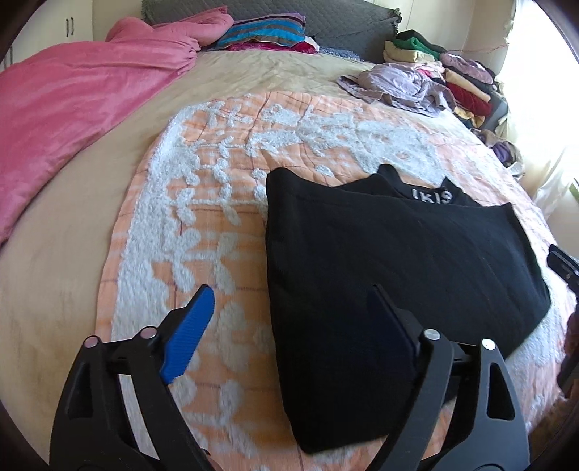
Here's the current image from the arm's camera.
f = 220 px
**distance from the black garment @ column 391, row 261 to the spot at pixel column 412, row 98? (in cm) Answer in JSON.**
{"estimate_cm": 70.6}

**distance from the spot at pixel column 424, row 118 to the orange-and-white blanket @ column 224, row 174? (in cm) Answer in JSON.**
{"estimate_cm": 66.1}

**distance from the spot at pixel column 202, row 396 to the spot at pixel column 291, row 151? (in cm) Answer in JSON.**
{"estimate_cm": 28.3}

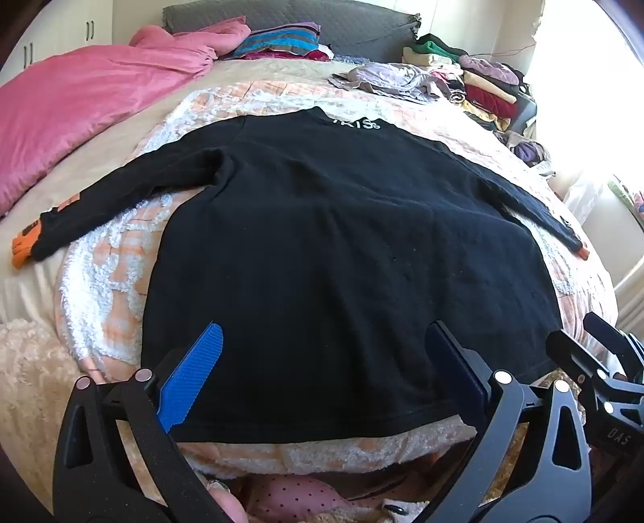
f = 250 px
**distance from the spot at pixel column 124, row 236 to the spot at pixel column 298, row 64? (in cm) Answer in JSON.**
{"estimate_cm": 138.5}

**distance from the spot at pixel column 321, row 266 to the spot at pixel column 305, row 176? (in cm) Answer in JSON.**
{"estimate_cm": 12.3}

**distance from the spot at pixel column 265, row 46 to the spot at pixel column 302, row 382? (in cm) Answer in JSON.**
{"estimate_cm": 184.9}

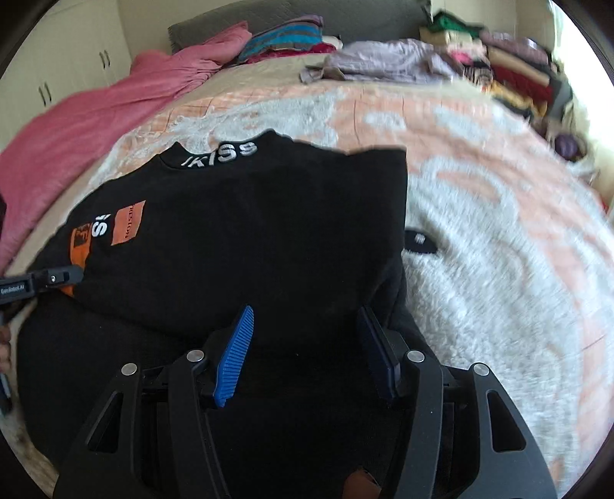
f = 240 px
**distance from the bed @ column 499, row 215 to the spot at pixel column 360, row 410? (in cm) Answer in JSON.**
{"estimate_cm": 18.8}

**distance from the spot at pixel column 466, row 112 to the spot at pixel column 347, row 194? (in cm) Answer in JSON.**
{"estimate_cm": 39.2}

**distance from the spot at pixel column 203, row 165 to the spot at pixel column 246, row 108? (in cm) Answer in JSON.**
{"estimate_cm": 22.5}

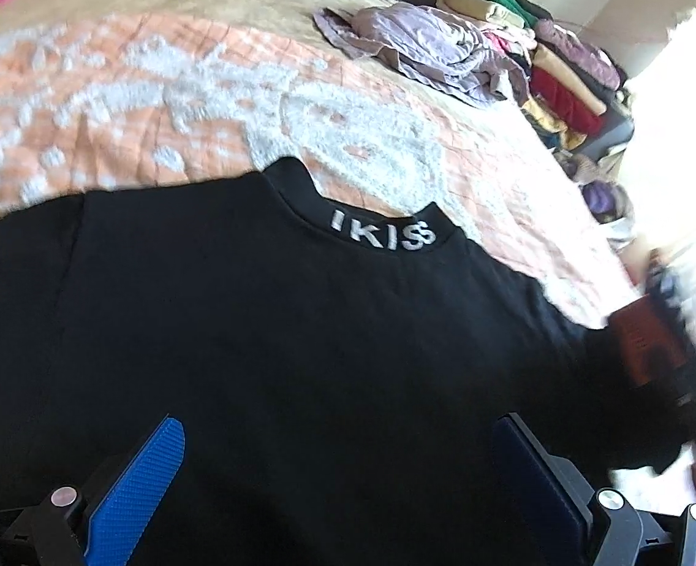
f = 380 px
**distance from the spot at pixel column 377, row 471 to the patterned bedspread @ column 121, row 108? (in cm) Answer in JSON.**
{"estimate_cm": 29.4}

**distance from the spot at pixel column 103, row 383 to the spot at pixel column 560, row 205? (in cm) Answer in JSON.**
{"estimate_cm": 66.7}

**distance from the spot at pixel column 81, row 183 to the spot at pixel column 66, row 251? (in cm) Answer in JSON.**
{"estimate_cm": 6.6}

